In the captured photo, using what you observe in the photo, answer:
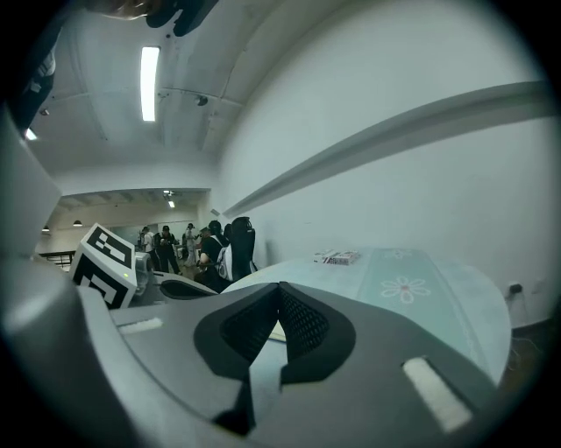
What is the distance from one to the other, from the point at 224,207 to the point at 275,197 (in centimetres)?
149.5

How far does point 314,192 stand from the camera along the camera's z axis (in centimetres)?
113.8

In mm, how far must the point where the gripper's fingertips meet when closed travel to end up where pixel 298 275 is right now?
544

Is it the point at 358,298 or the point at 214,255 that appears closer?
the point at 358,298

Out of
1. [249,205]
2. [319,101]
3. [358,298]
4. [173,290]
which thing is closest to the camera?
[173,290]

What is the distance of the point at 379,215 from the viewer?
74.0 cm

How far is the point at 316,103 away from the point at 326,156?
0.45 m

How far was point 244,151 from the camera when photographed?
5.891ft

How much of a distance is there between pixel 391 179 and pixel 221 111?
8.437 ft

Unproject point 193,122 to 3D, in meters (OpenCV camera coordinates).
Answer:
(-1.696, -1.910, 1.930)

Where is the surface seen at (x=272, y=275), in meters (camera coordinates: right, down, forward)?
(-0.046, 0.286, 0.660)

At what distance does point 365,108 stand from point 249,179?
1.47 metres

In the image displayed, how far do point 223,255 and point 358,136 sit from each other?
1.60 meters

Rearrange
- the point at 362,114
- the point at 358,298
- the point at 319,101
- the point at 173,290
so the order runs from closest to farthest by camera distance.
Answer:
the point at 173,290 < the point at 358,298 < the point at 362,114 < the point at 319,101

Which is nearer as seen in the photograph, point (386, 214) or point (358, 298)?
point (358, 298)

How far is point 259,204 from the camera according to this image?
1848mm

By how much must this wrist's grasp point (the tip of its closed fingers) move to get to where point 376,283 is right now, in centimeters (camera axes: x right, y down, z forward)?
(32.8, 16.1, 25.7)

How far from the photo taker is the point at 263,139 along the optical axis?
1.40 metres

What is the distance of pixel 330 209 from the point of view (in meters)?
1.03

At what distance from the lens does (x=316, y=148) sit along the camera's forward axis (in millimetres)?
892

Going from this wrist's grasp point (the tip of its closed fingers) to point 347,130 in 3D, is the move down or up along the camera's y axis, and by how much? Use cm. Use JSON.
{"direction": "up", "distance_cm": 62.6}

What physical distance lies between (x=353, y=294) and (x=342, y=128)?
0.93m

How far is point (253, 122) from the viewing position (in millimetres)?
1556

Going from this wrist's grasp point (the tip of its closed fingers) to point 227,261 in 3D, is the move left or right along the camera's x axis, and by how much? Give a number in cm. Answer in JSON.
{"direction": "left", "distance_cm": 56.4}

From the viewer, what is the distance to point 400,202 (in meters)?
0.64

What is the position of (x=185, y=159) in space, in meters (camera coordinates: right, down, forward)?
(-2.180, -1.391, 2.484)

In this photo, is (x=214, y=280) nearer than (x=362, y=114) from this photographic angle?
No
